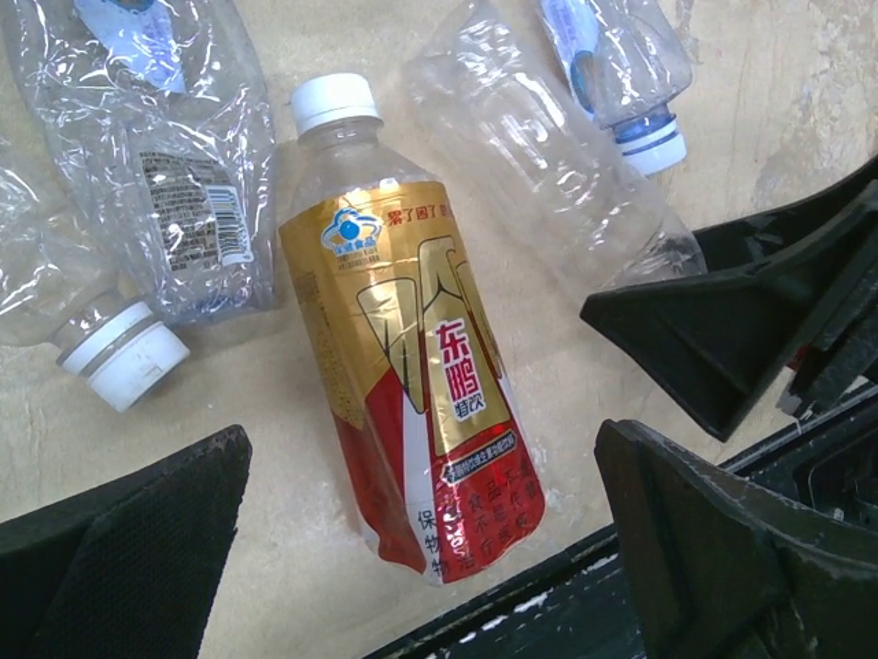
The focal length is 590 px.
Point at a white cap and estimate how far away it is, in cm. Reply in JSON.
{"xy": [334, 96], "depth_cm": 20.7}
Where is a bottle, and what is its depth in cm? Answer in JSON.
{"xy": [450, 500], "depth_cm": 20.1}
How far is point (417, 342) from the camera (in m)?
0.198
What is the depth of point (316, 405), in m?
0.247
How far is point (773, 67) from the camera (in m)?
0.377
